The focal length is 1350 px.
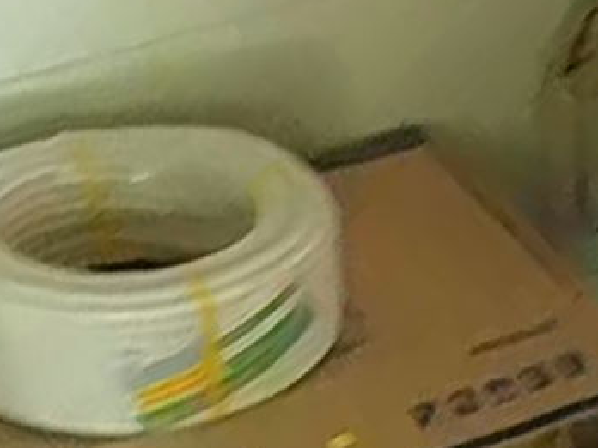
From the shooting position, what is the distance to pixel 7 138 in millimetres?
1753

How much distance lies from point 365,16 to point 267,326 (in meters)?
0.765

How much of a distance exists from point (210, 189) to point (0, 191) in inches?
9.95

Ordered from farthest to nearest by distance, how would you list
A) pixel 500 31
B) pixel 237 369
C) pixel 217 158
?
1. pixel 500 31
2. pixel 217 158
3. pixel 237 369

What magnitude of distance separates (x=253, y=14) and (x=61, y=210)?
59.2cm

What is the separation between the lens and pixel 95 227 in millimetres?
1560

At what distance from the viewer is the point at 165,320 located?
124.9 cm

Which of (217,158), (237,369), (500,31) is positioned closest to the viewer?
(237,369)

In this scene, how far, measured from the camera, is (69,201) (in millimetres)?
1565

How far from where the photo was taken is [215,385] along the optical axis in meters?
1.296

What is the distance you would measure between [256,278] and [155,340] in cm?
12.0

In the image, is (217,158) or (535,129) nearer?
(217,158)

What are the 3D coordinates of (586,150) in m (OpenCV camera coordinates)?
(0.409, -0.106, 1.899)

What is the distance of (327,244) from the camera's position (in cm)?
139.2

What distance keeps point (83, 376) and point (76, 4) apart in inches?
35.81

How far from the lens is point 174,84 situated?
2.130 meters

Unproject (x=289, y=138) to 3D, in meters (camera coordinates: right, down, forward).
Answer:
(-0.013, -0.130, 2.071)

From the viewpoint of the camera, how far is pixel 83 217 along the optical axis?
1563 millimetres

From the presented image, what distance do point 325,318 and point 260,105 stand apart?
760mm

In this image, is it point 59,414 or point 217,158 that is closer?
point 59,414

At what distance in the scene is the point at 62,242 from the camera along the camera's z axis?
1.582 m

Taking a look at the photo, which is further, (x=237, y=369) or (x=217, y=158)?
(x=217, y=158)

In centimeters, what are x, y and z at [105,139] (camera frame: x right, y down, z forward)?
(-21.4, -9.3, 153.9)
